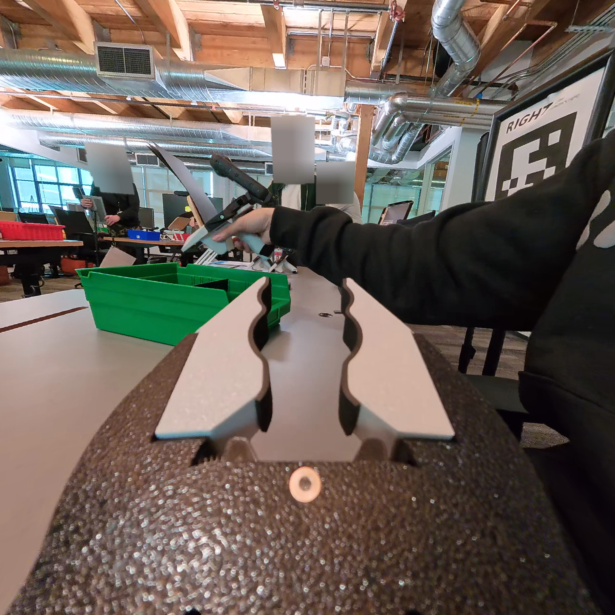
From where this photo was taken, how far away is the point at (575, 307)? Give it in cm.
22.8 cm

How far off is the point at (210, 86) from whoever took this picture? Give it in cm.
314.8 cm

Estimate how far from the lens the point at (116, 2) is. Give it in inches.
115.7 in

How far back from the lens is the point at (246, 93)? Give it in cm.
319.6 cm

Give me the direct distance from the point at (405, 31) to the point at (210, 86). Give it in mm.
2466 mm

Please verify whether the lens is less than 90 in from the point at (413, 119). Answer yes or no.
no

